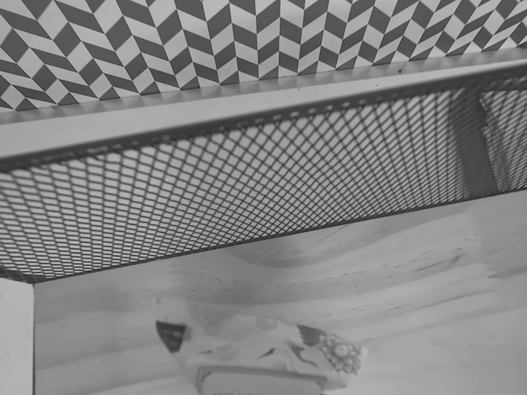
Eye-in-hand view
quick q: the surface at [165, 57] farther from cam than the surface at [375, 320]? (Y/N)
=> Y.
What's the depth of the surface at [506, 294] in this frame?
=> 15.1 centimetres.
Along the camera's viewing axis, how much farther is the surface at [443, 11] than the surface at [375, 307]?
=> 21.3 centimetres.
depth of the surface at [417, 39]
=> 38.5 centimetres.
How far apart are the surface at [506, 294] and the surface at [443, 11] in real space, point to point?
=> 32.6 centimetres.
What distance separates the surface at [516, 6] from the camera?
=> 36.7 centimetres.
